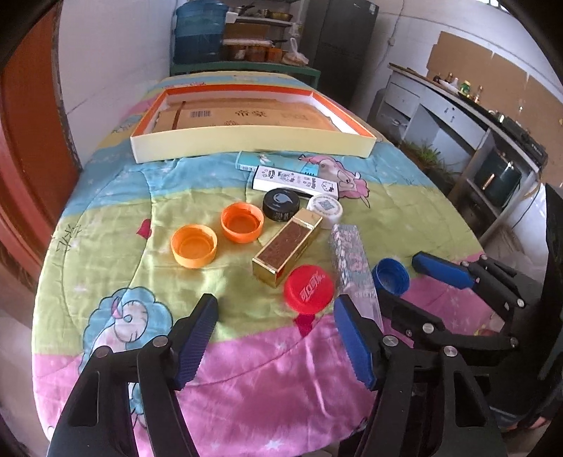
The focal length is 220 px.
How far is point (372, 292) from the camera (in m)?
0.122
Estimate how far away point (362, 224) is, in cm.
18.3
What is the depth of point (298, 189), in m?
0.186
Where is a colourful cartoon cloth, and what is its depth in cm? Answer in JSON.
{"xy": [270, 389], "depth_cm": 9.4}
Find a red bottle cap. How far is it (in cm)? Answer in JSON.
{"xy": [308, 289], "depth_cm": 12.3}
